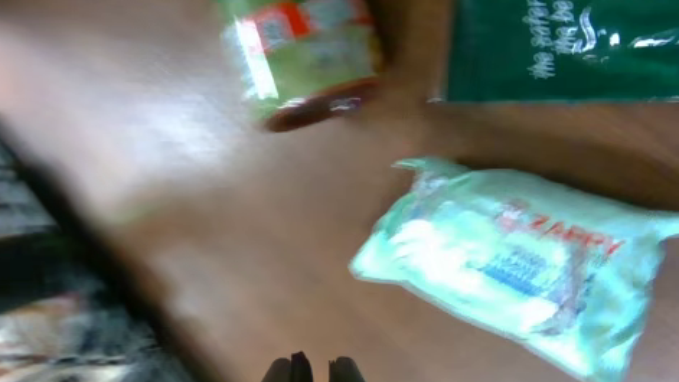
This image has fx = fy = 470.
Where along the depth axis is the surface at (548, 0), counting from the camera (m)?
0.193 meters.
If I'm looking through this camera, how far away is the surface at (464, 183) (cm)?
20.6 centimeters.
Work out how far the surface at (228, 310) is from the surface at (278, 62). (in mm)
205 millimeters.
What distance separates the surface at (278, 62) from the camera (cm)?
19.6 centimeters.
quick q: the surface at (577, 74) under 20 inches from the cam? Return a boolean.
True
